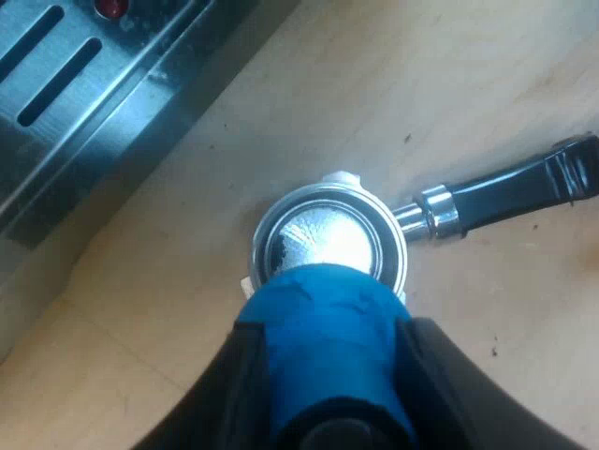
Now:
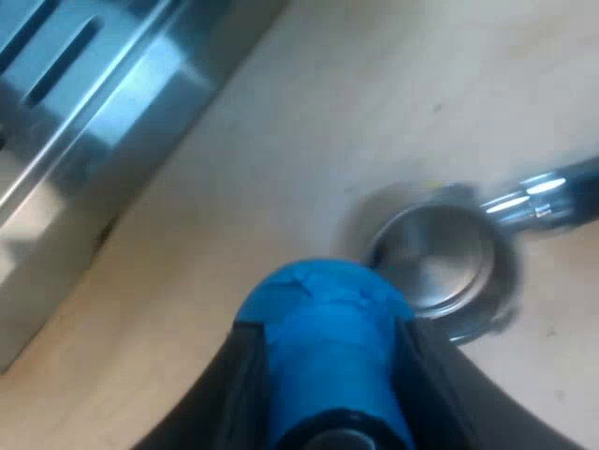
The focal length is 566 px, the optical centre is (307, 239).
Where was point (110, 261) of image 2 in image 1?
[85, 278]
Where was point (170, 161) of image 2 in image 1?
[150, 179]
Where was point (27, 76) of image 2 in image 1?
[18, 97]
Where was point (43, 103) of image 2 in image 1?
[33, 126]
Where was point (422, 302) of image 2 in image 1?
hidden
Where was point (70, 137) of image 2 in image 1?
[62, 161]
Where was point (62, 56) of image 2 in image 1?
[55, 78]
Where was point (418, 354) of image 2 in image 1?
on the gripper
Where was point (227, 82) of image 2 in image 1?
[210, 103]
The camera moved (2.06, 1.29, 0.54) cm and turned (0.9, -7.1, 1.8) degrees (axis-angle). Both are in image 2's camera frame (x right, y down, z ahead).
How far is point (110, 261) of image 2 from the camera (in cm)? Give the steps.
Same point in image 1: (85, 278)
Lens distortion: small
Without the rotation = (85, 278) rotated by (-0.9, 7.1, -1.8) degrees = (164, 291)
Parallax in x = 164 - 110 = 54 px
Pixels from centre = 164 - 307 = -143 px
Depth = (focal length × move right - pixels from centre × move ahead) / parallax = (566 × 2.06 - (-143) × 0.54) / 54 = (1165.96 - (-77.22)) / 54 = 1243.18 / 54 = 23.0 cm
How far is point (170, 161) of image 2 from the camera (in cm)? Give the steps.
Same point in image 1: (150, 179)
Lens distortion: small
Without the rotation = (150, 179) rotated by (-0.9, 7.1, -1.8) degrees = (222, 193)
Parallax in x = 222 - 170 = 52 px
Pixels from centre = 222 - 307 = -85 px
Depth = (focal length × move right - pixels from centre × move ahead) / parallax = (566 × 2.06 - (-85) × 0.54) / 52 = (1165.96 - (-45.9)) / 52 = 1211.86 / 52 = 23.3 cm
